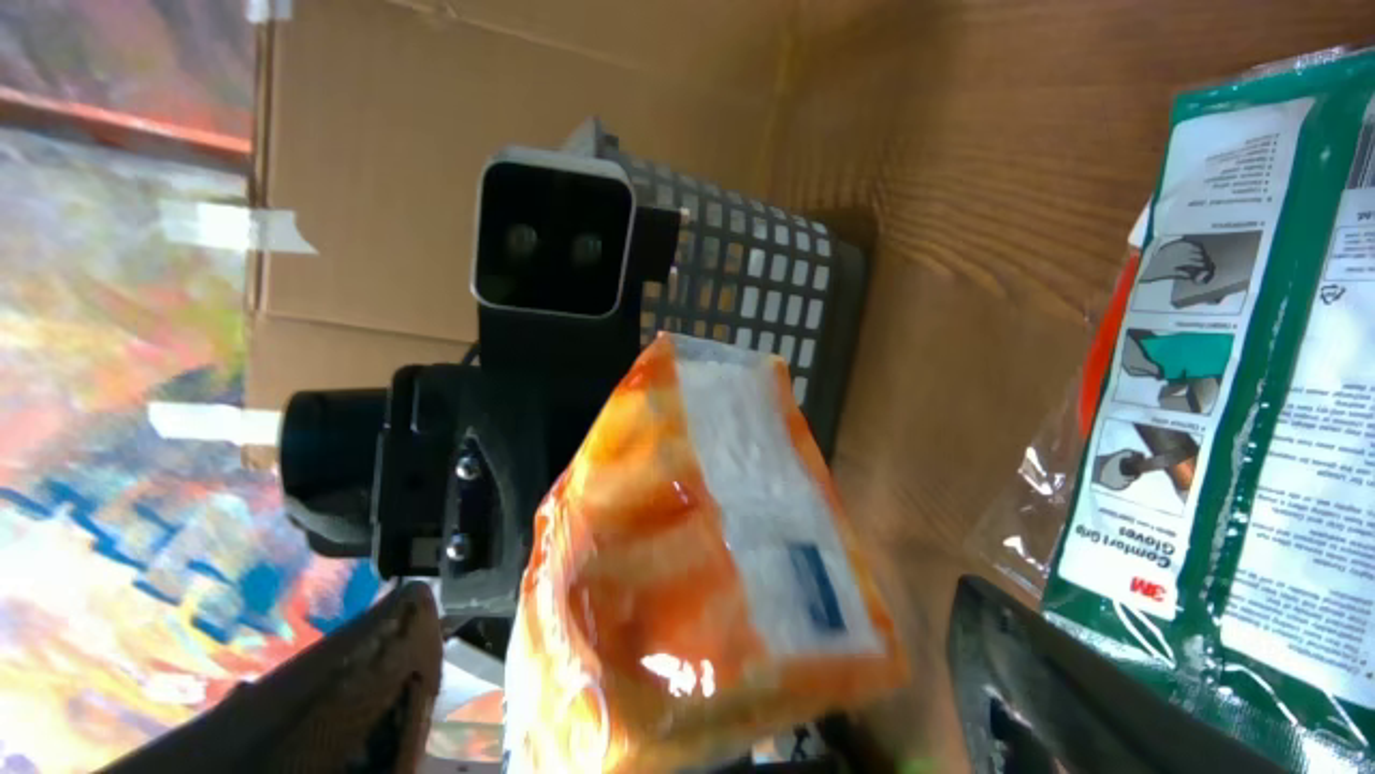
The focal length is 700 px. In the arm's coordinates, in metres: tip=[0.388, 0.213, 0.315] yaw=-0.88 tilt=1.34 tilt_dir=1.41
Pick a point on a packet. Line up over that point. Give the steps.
Packet: at (1210, 583)
Spot straight below the gripper: (679, 639)
Gap right in the picture ≈ -0.119 m, ignoring height (the point only appears right of the landing spot because of the viewpoint)
Gap up in the picture ≈ 0.032 m
Picture right, in the arm's axes = (cos(yaw), sin(yaw)) = (cos(-0.88), sin(-0.88)) = (0.637, -0.771)
Picture up, in the arm's axes = (-sin(yaw), cos(yaw)) = (0.771, 0.637)
Move = gap right × picture right + gap up × picture up = -0.119 × (0.637, -0.771) + 0.032 × (0.771, 0.637) = (-0.051, 0.112) m
New position = tip + move = (0.388, 0.213) + (-0.051, 0.112) = (0.337, 0.325) m
Distance to move = √((-0.051)² + 0.112²) = 0.123 m
Lined up before moving (within 0.02 m)? 0.123 ≥ 0.02, so no
